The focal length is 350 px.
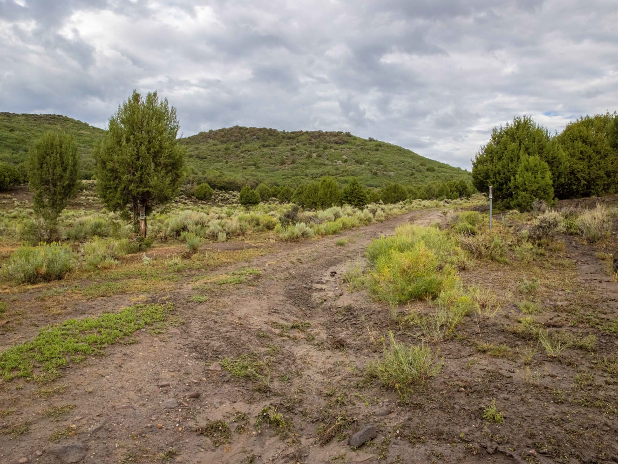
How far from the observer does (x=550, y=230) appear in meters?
11.2

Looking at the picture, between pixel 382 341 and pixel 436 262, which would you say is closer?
pixel 382 341

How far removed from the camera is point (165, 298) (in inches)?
271

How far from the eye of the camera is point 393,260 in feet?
25.5

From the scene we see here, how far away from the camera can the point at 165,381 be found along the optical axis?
4.14 metres

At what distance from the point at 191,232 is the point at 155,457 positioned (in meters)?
14.4

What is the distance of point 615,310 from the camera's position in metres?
5.25

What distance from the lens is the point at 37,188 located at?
49.2 feet

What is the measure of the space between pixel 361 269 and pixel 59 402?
8058mm

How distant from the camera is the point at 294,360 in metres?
5.09

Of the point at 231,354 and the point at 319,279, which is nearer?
the point at 231,354

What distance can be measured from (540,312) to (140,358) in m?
5.99

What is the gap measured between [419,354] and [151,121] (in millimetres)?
12470

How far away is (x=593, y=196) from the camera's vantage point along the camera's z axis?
21831 millimetres

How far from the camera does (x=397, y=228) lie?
574 inches

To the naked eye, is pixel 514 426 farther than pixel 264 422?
No

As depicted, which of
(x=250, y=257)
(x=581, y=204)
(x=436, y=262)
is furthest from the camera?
(x=581, y=204)

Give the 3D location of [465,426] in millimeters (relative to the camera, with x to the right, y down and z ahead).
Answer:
(1388, 1730, 3099)

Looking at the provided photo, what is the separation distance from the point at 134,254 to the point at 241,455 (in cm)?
1066

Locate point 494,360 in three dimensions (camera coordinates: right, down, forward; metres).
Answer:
(2.22, 1.54, 4.18)

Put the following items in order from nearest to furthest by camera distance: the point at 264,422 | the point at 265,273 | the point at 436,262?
1. the point at 264,422
2. the point at 436,262
3. the point at 265,273

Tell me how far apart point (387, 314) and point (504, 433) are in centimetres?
345

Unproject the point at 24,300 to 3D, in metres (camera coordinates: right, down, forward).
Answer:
(-5.46, 1.31, 6.58)
